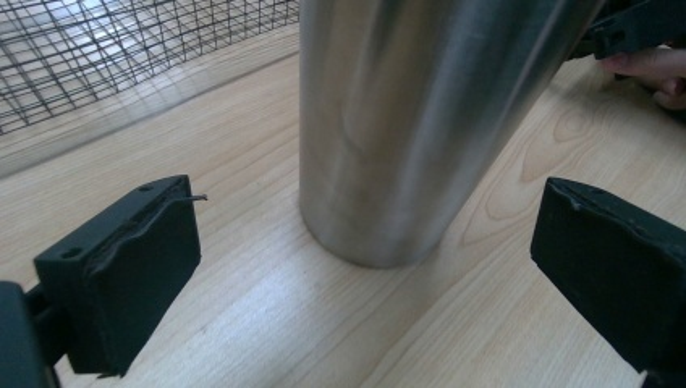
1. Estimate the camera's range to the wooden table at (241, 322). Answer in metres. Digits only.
0.161
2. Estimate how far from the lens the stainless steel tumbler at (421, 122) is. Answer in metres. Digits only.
0.108
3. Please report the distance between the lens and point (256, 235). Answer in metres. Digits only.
0.188
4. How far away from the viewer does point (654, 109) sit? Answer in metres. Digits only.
0.291
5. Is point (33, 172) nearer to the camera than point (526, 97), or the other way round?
point (526, 97)
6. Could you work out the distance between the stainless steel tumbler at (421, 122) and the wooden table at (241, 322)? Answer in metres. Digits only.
0.121
